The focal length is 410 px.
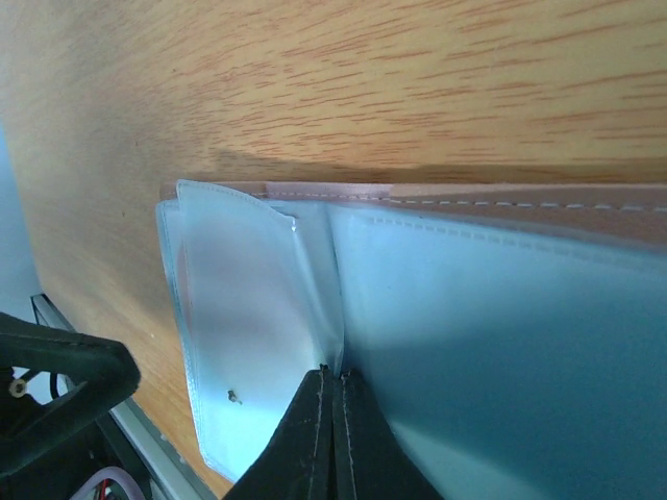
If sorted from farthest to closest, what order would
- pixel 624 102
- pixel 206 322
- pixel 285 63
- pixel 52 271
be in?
pixel 52 271 → pixel 206 322 → pixel 285 63 → pixel 624 102

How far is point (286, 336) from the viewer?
10.6 centimetres

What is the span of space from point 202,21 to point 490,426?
120 millimetres

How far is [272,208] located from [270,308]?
0.027m

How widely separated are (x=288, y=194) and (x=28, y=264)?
1.812 ft

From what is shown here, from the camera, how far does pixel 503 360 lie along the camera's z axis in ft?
0.216

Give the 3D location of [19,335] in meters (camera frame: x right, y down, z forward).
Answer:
(-0.089, 0.025, 0.116)

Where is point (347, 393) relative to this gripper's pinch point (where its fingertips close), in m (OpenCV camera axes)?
(0.003, -0.005, -0.016)

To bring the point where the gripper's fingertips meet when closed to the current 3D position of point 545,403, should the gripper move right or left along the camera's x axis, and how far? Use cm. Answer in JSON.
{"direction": "right", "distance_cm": 3.3}

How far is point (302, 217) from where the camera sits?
93mm

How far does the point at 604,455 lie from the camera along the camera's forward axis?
0.058 metres

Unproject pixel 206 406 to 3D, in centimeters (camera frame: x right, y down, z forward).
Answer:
(-4.6, 6.0, 15.2)

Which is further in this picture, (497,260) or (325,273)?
(325,273)

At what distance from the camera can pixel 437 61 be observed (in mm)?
65

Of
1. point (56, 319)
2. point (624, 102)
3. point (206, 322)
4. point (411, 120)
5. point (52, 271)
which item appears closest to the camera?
point (624, 102)

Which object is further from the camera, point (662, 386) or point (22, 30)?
point (22, 30)

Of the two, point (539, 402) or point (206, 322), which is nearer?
point (539, 402)

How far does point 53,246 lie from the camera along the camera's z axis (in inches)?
14.17

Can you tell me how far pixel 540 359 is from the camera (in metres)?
0.062

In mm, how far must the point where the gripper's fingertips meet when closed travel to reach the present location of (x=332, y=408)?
19

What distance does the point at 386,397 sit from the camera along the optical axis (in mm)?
87

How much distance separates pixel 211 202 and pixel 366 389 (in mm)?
70

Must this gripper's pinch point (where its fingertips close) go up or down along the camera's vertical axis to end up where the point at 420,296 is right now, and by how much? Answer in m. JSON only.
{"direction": "up", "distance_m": 0.025}

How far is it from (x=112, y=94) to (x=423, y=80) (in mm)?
158

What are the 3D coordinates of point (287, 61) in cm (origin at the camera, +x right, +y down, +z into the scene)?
(-1.0, -4.1, 9.1)

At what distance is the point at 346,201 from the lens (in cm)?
8.5

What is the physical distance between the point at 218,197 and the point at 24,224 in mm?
514
